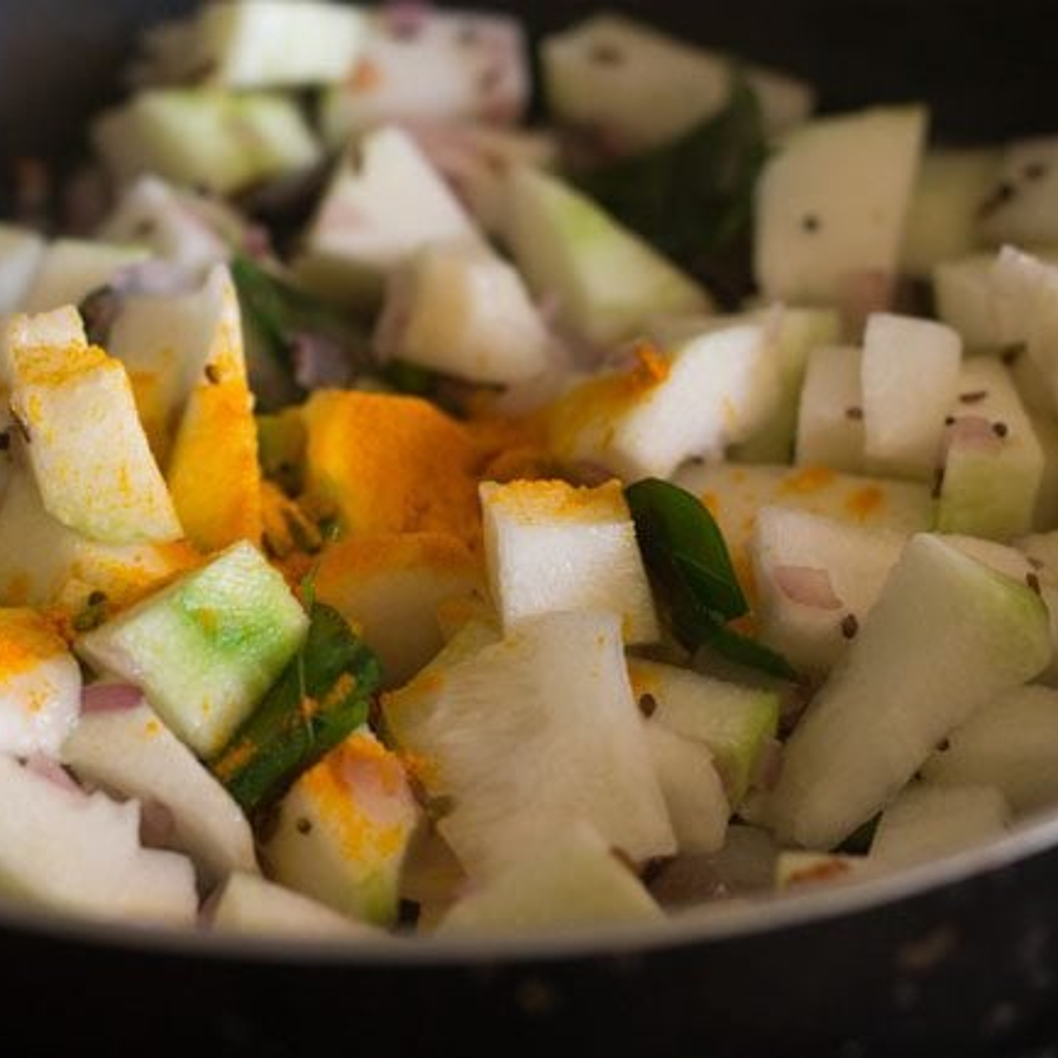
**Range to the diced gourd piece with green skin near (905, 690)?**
approx. 0.353 meters

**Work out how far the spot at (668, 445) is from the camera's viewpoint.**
approx. 0.392 meters

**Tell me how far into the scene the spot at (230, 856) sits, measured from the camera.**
approx. 0.344 meters

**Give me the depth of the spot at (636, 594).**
approx. 0.369 meters

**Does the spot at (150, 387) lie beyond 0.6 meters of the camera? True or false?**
false

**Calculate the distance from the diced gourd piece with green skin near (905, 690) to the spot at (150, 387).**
approx. 0.102 meters

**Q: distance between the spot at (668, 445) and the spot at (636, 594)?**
approx. 0.030 meters

